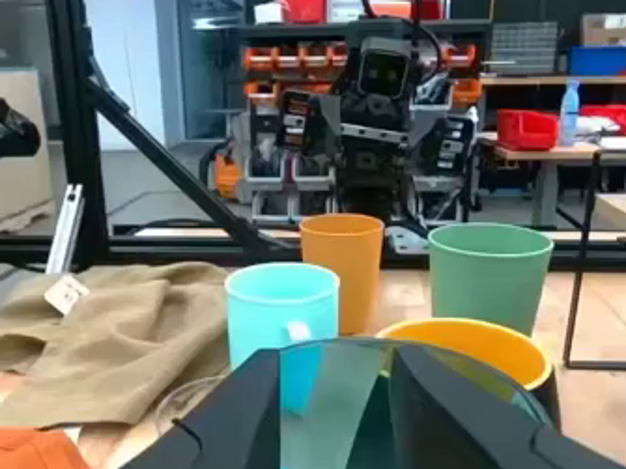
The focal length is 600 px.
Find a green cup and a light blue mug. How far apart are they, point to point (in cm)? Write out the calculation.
Green cup: pixel (486, 286), depth ≈ 40.0 cm
Light blue mug: pixel (279, 311), depth ≈ 41.5 cm
Difference across the image ≈ 13.9 cm
Depth difference = 41.5 - 40.0 = 1.5 cm
Total distance = √(difference across the image² + depth difference²) = √(13.9² + 1.5²) = 14.0 cm
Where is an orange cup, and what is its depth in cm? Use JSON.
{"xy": [341, 236], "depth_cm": 52.7}
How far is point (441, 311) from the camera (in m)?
0.430
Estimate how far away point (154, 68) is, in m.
5.270
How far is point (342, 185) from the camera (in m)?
0.716
